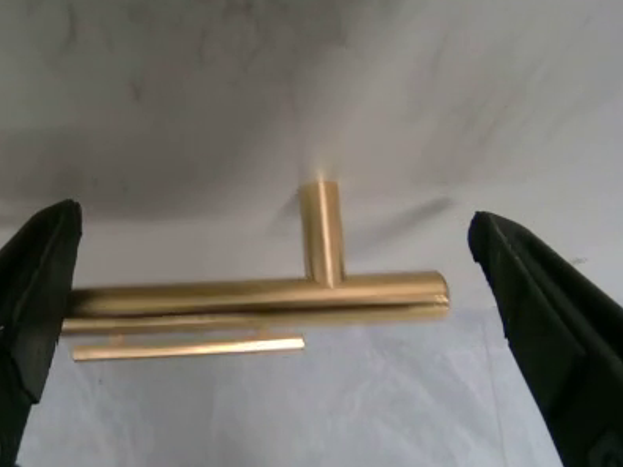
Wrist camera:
Question: What depth does the camera see the handle at [212, 297] at? Measure in inches. No need to be exact. Don't use digits.
Answer: Five inches

Question: How far from the camera would you say the spot at pixel [275, 425] is? Measure in inches. No need to be exact. Don't use digits.
Answer: Nineteen inches

Question: In this image, which is closer: the spot at pixel [335, 161] or the spot at pixel [218, 133]?
Answer: The spot at pixel [218, 133]

Question: Now find how far the handle at [212, 297] is from the spot at pixel [212, 89]. Measure in inches. No need to be exact. Don't use digits.
Answer: Two inches

Question: How far from the camera would you say the spot at pixel [324, 179] is? Measure in inches. No need to be exact. Don't use digits.
Answer: Six inches

Question: From the camera, how far is the spot at pixel [29, 377]? Measure in inches. No need to be exact. Don't use digits.
Answer: Four inches

Question: At what distance from the camera does the spot at pixel [349, 169] appear? Measure in inches. No need to be exact. Don't use digits.
Answer: Six inches

Question: What distance is the spot at pixel [212, 89] from the camera at? Measure in inches. No need to be exact. Don't use digits.
Answer: Four inches

